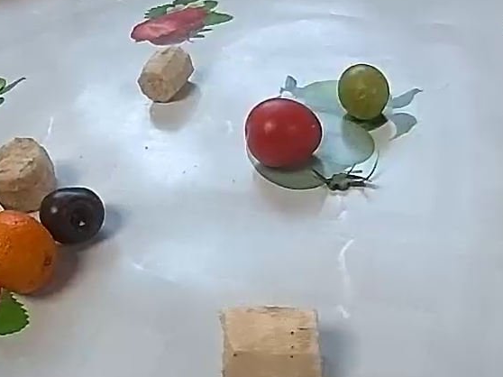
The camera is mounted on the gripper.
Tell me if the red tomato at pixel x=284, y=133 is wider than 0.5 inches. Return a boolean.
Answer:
true
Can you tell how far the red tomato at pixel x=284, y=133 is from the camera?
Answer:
The depth at the red tomato at pixel x=284, y=133 is 9.1 inches.
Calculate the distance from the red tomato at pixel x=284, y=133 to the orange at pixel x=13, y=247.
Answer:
The red tomato at pixel x=284, y=133 and the orange at pixel x=13, y=247 are 4.8 inches apart.
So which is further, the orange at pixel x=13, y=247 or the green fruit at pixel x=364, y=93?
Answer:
Of the two, the orange at pixel x=13, y=247 and the green fruit at pixel x=364, y=93, the farther is the green fruit.
